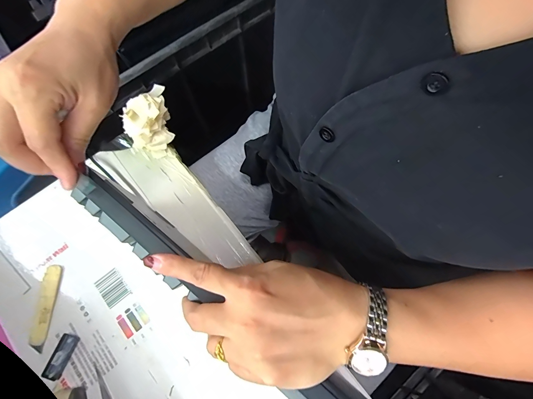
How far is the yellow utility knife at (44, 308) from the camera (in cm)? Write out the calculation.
Edge pixels: (55, 264), (34, 349)
Real span across the line of sight ≈ 11.1 cm
Span in pixels = √((55 − 34)² + (349 − 264)²) = 88 px
Focal length ≈ 270 px
Depth = focal length × real span / span in pixels = 270 × 11.1 / 88 = 34.1 cm
